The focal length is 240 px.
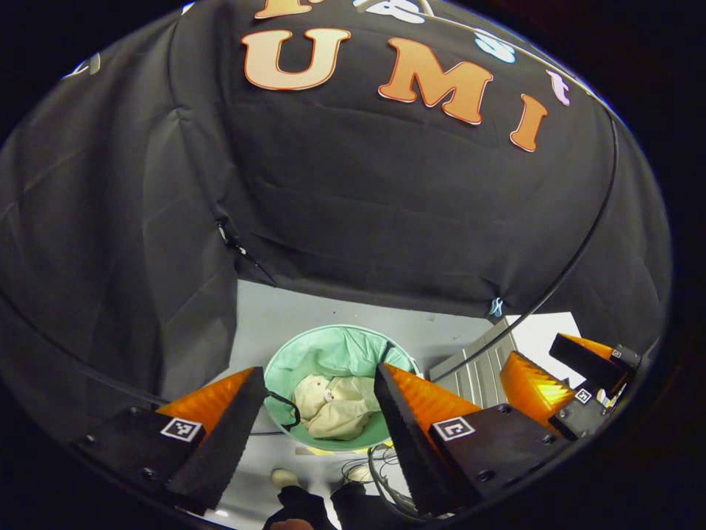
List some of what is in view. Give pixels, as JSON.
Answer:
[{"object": "green laundry hamper", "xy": [340, 351]}]

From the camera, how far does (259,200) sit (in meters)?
0.762

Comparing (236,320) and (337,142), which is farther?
(236,320)

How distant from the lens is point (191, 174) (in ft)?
1.956

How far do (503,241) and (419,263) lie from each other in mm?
435

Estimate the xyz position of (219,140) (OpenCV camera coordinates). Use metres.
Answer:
(-0.429, -0.486, 0.592)

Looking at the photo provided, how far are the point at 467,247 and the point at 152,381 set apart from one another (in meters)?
1.370

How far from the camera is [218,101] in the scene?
49.0 centimetres

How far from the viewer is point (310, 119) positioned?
1.857 feet

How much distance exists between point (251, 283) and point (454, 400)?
113.8 centimetres

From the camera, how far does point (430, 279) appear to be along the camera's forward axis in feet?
3.557

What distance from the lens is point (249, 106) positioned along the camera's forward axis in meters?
0.514

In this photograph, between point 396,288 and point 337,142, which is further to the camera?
point 396,288

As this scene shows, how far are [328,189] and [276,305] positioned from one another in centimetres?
66.6

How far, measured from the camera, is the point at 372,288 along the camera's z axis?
1131 mm

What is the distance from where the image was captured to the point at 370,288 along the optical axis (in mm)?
1130

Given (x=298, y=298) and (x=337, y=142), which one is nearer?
(x=337, y=142)

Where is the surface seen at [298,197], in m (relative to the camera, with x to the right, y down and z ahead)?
(-0.180, -0.264, 0.762)
